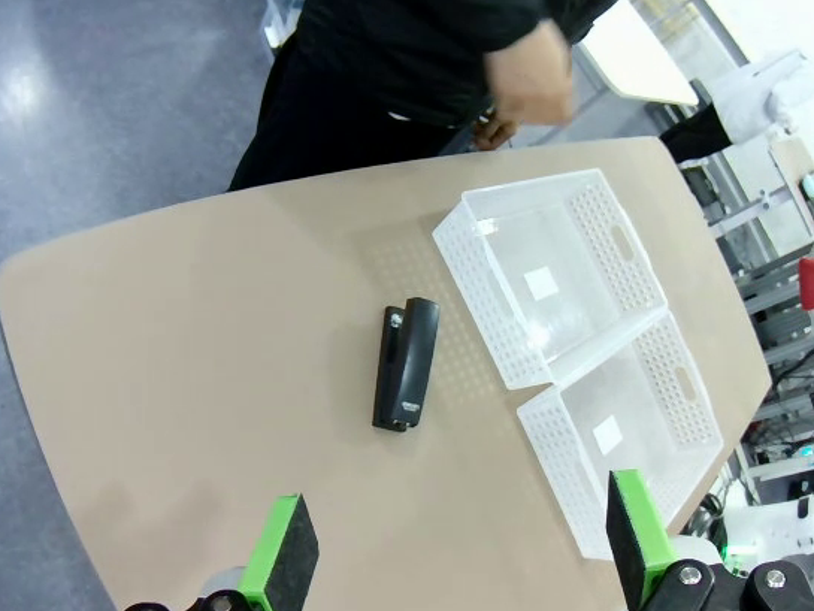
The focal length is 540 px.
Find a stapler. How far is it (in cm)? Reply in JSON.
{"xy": [407, 366], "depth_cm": 46.1}
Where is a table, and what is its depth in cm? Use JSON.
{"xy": [197, 363], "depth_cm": 41.1}
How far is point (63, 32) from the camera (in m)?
1.301
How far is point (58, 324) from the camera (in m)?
0.358
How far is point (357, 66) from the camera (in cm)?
58.2
